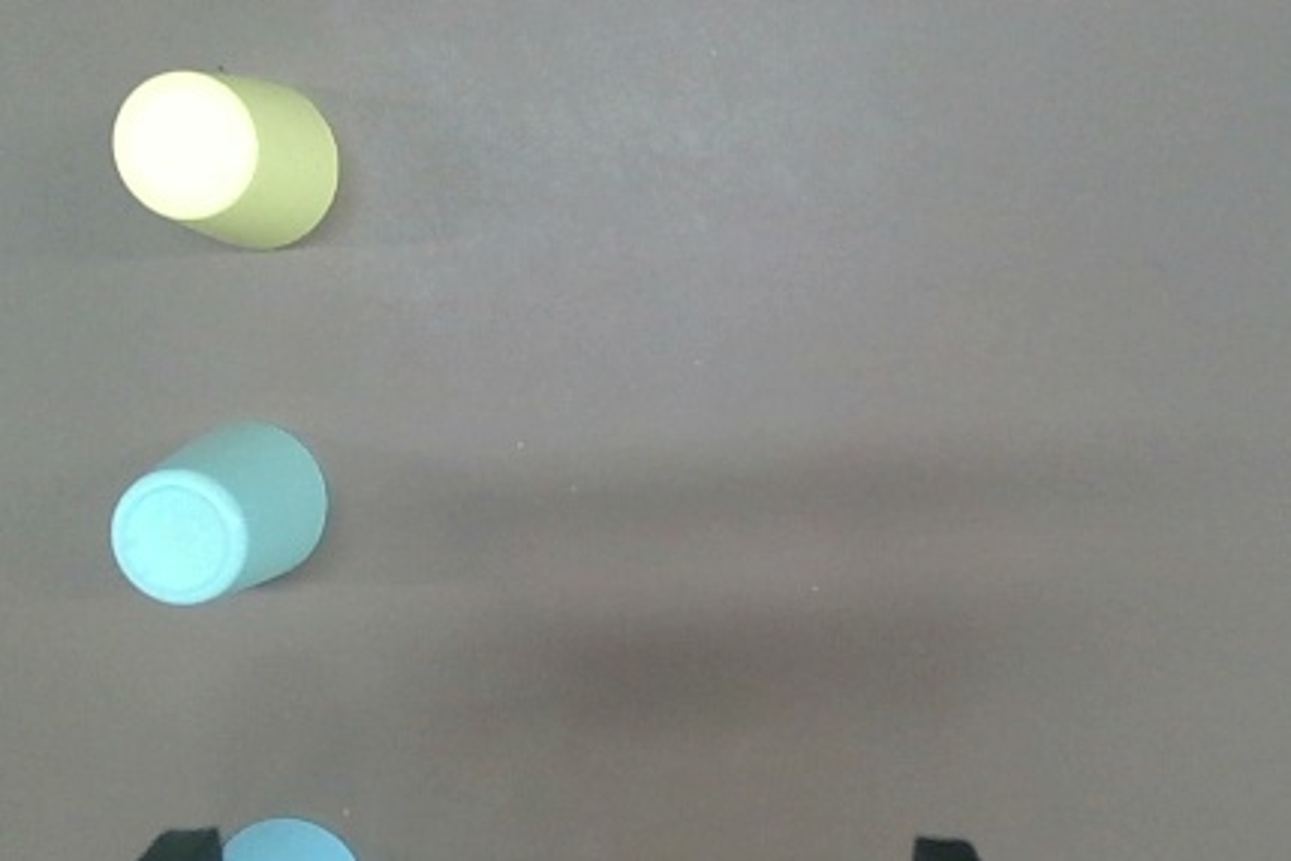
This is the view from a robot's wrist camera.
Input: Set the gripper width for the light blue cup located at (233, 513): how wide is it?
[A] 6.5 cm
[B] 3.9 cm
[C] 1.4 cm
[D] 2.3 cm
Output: [A]
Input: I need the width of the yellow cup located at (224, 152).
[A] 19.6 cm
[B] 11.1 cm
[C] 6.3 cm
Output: [C]
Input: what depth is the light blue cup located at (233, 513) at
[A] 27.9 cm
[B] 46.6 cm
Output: [B]
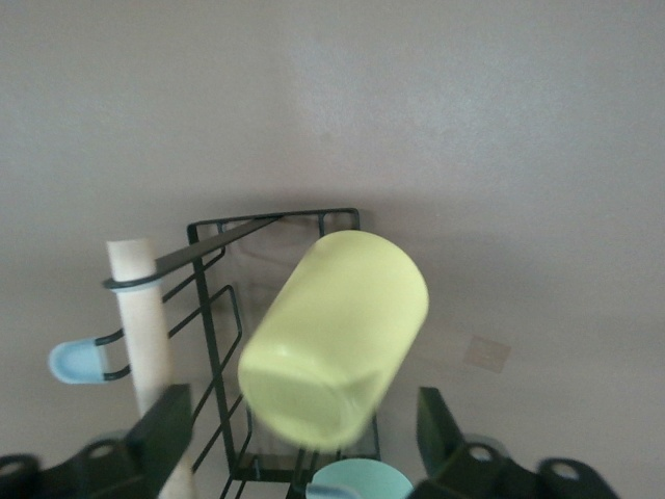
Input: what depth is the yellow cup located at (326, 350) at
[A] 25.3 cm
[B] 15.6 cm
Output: [B]
